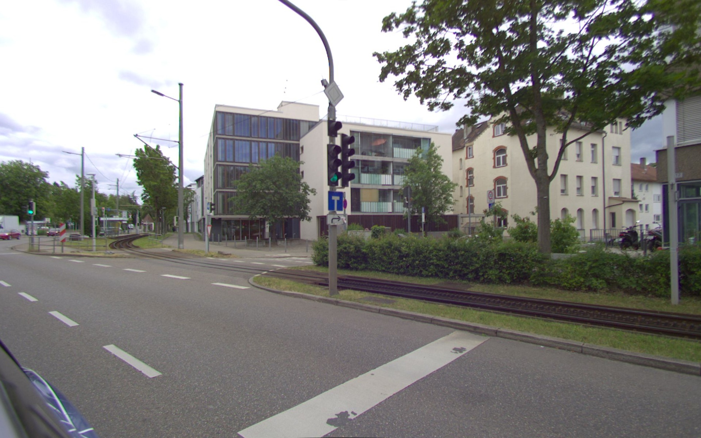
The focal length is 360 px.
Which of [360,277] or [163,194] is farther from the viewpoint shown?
[163,194]

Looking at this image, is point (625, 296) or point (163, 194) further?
point (163, 194)

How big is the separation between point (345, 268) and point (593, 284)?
7.13m

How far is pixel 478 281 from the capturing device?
977 centimetres

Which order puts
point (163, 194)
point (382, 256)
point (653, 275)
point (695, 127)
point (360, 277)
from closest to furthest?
point (653, 275) < point (360, 277) < point (382, 256) < point (695, 127) < point (163, 194)

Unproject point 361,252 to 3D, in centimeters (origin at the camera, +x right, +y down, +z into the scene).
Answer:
(56, 115, 1228)

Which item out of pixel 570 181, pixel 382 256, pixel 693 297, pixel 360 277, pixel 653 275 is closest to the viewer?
pixel 693 297

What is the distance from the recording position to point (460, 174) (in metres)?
47.4

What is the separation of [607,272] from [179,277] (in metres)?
11.1

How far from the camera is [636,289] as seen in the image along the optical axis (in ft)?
25.2

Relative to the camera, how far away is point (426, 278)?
10.4 meters

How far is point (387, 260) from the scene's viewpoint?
37.6ft

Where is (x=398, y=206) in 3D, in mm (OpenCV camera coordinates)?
(5410, -1079, 36869)

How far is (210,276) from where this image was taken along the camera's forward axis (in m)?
11.2

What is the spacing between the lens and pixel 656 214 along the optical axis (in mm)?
51488

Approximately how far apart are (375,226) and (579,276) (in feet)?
20.6

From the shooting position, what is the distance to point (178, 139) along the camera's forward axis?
940 inches

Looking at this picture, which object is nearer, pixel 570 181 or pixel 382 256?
pixel 382 256

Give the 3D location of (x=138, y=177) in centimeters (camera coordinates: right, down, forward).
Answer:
(-2728, -520, 4799)

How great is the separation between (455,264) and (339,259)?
4.26 metres

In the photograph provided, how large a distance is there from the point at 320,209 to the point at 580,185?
27.2 metres

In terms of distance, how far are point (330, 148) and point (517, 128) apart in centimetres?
2505

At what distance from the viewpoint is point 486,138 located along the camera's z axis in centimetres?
4332
